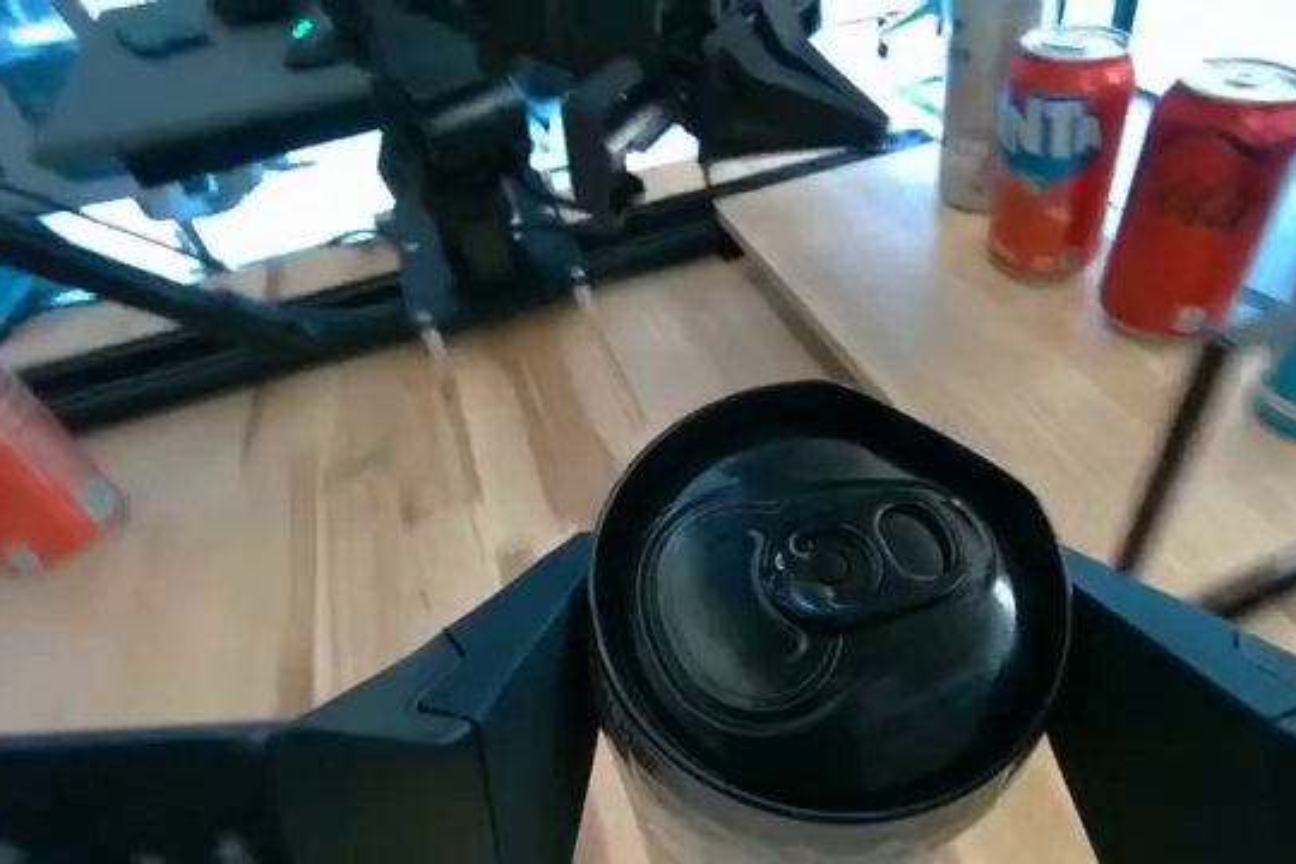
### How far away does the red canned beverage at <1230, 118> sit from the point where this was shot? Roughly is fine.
approximately 32 cm

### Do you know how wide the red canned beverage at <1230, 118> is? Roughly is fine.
approximately 6 cm

